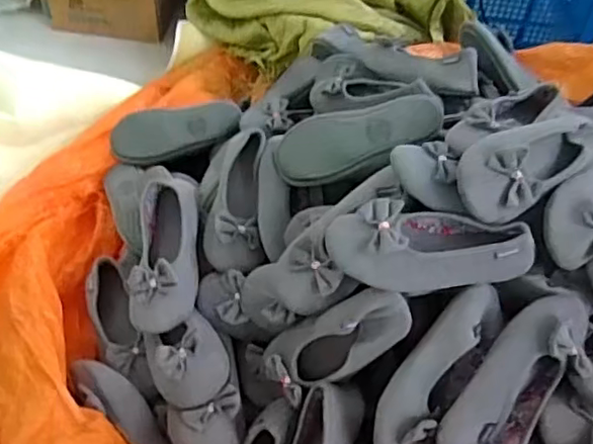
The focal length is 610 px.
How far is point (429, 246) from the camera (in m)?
0.688
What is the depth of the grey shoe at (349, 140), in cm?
87.4
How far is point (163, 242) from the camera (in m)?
0.833
